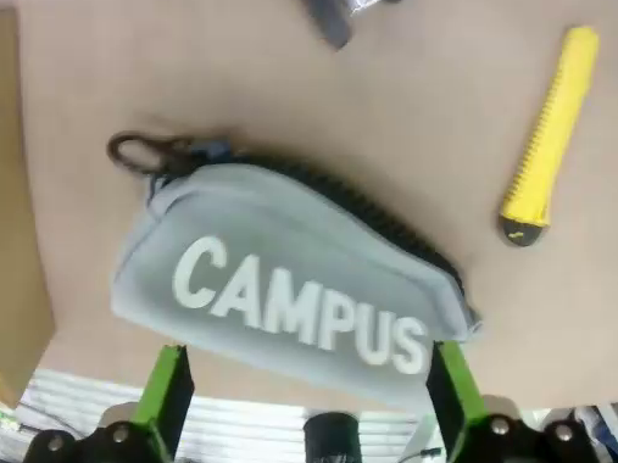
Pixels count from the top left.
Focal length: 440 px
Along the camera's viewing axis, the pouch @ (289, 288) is 22.7 cm out.
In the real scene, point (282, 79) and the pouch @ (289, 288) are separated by 11.0 cm, point to point.
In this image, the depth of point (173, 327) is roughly 19.6 cm.
